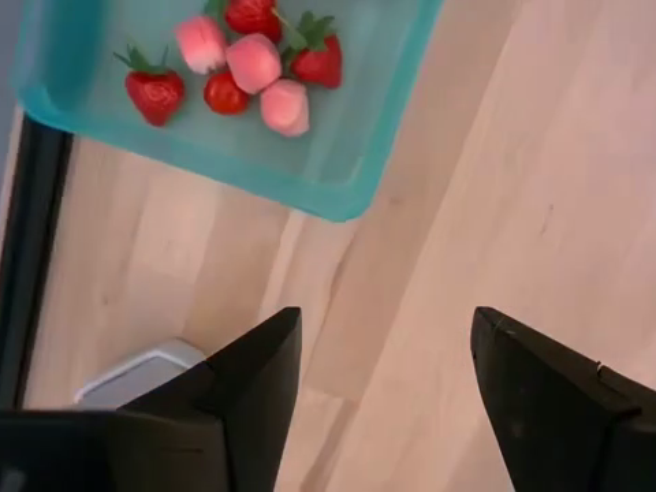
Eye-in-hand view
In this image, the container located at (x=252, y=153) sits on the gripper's left.
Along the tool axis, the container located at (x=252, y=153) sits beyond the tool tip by 189 mm.
